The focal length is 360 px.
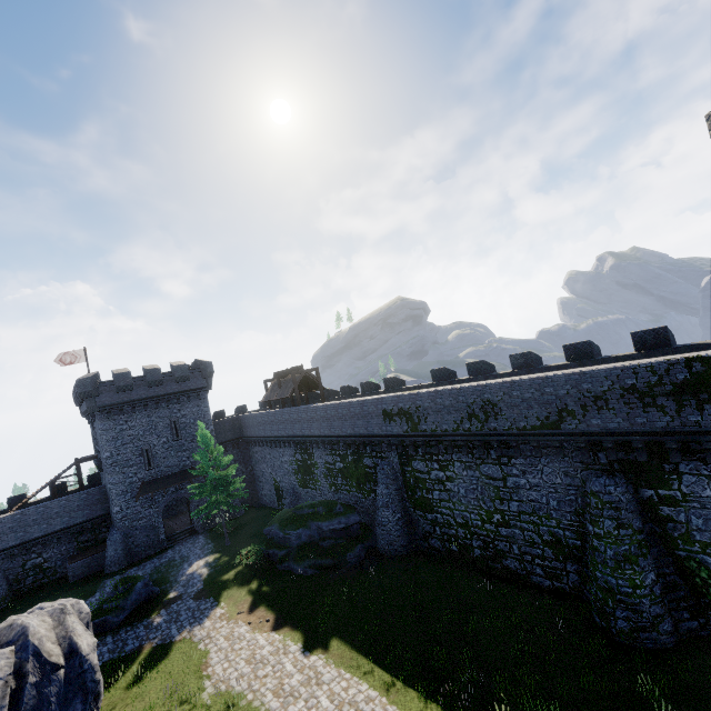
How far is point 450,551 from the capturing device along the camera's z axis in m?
21.8

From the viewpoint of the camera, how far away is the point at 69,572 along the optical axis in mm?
30188

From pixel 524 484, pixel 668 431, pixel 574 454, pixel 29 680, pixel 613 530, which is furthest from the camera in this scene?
pixel 524 484

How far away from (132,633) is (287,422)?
17.7 meters

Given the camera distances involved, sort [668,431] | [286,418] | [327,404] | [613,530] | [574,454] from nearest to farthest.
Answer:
[668,431] → [613,530] → [574,454] → [327,404] → [286,418]

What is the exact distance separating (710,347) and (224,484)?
105ft

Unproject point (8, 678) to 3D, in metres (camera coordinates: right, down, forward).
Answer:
(-9.64, 8.96, 9.87)

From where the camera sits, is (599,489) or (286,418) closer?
(599,489)

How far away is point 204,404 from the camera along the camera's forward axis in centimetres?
3838

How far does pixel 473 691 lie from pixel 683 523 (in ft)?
32.5

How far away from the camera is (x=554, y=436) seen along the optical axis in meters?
16.0

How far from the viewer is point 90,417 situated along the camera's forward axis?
3631cm

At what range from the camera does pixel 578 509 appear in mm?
15992

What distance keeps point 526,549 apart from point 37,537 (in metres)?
38.6

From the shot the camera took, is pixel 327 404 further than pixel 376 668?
Yes

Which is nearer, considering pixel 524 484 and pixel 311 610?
pixel 524 484

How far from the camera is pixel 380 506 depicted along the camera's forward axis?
24.2 meters

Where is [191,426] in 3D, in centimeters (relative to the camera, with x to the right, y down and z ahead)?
(-1713, 737, 3716)

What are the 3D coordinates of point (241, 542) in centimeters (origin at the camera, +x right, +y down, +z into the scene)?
(-977, 1607, 3052)

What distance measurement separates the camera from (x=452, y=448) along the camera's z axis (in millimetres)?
20625

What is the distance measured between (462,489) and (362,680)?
10.1m

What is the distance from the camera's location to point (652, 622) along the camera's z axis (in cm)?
1300

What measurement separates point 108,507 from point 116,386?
11892 millimetres
